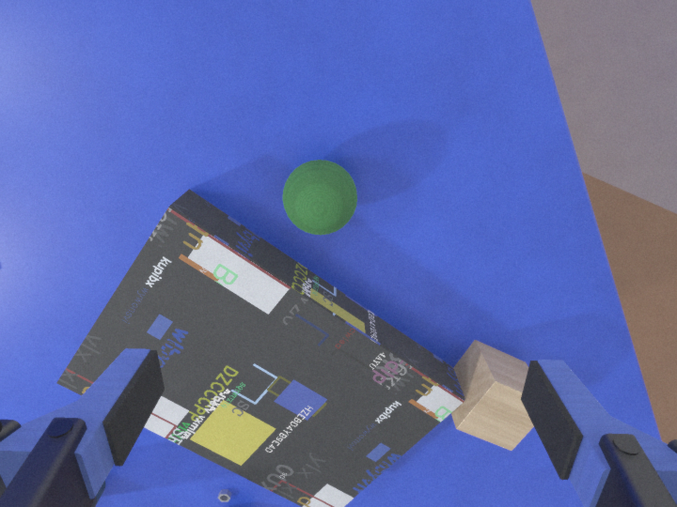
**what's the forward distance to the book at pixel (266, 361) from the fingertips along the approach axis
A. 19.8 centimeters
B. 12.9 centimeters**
B

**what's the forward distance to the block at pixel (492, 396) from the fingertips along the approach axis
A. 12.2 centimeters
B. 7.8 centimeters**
A

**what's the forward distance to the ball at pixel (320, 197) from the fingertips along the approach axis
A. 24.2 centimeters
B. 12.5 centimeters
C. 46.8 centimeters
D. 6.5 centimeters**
B

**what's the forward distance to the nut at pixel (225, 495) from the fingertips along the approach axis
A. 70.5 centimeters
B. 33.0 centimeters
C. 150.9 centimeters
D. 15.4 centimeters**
D

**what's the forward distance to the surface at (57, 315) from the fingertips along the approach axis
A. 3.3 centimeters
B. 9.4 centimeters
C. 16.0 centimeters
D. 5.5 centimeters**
C

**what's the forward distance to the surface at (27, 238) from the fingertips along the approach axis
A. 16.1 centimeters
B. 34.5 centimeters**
A

